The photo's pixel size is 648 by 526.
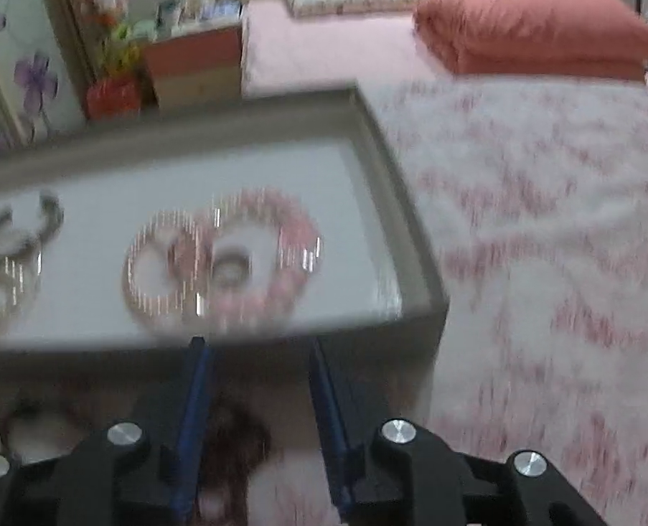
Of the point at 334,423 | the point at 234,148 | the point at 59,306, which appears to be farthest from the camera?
the point at 234,148

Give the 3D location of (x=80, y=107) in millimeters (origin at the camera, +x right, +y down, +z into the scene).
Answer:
(-1204, -786, 1875)

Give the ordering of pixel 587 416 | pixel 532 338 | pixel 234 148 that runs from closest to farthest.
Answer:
1. pixel 587 416
2. pixel 532 338
3. pixel 234 148

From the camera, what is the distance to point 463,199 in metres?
0.249

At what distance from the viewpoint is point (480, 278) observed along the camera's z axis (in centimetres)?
20.6

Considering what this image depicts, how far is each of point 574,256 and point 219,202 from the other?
0.661ft

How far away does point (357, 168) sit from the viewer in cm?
27.5

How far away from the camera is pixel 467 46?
39.61 inches

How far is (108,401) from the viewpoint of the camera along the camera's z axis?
0.167 metres

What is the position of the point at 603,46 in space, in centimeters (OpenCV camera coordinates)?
(79.7, -57.0, 93.0)

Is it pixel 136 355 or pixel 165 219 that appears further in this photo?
pixel 165 219

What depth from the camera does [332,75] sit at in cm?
114.4

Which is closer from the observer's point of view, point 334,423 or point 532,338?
point 334,423

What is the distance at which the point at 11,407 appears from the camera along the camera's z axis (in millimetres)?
159

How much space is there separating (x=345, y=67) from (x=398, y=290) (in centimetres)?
113.5

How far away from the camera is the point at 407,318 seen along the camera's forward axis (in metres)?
0.151

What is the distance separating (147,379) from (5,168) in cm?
26.6

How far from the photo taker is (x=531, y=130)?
30.4 cm

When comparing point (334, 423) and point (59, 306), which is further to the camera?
point (59, 306)

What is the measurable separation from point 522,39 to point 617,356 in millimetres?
1048

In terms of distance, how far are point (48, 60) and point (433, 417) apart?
82.56 inches

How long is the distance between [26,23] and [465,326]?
199.8 cm

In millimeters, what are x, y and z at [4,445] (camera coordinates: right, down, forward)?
(-137, 84, 145)
